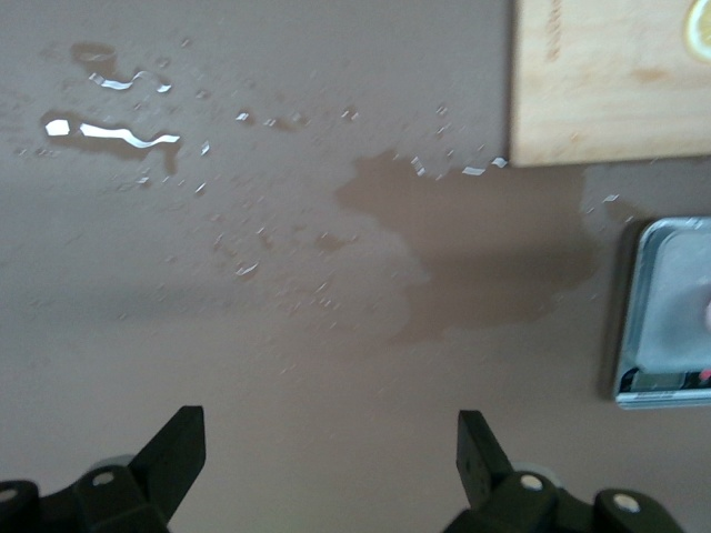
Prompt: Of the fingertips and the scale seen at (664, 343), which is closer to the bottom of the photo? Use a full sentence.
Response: The fingertips are nearer the bottom of the photo than the scale seen at (664, 343).

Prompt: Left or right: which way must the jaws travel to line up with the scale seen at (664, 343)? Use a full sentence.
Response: Relative to the end effector, the scale falls on the right.

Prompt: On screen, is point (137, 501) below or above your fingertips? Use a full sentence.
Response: In the picture, point (137, 501) is below the fingertips.

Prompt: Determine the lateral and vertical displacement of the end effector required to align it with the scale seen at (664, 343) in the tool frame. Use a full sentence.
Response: Aligning the claw with the scale seen at (664, 343) in the gripper's own frame takes 307mm to the right and 30mm down.

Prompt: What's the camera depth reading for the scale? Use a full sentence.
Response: The distance between the camera and the scale comes out to 414mm.

